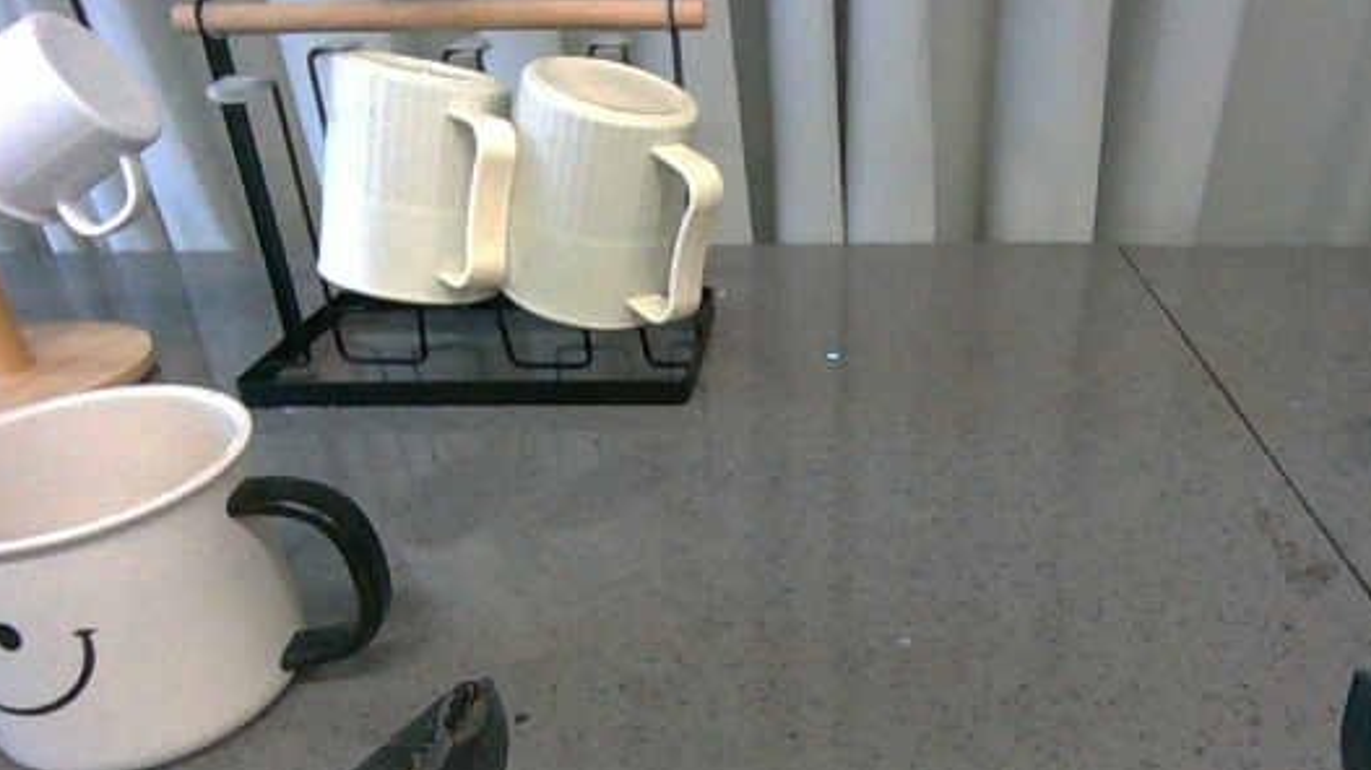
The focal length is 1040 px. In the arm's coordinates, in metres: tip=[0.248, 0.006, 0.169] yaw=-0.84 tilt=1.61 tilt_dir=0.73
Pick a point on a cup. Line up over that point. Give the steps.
Cup: pixel (118, 573)
Where the gripper would land: below the image
Offset right in the image ≈ -0.190 m
Offset up in the image ≈ 0.146 m
Image right, in the arm's axes = (cos(yaw), sin(yaw)) = (cos(-0.84), sin(-0.84)) = (0.667, -0.745)
Image up, in the arm's axes = (-sin(yaw), cos(yaw)) = (0.745, 0.667)
Move = offset right × image right + offset up × image up = -0.190 × (0.667, -0.745) + 0.146 × (0.745, 0.667) = (-0.018, 0.239) m
Goal = tip + move = (0.248, 0.006) + (-0.018, 0.239) = (0.230, 0.245) m
Length of the move = √((-0.018)² + 0.239²) = 0.240 m
Lined up to begin with (within 0.02 m)? 0.240 ≥ 0.02, so no
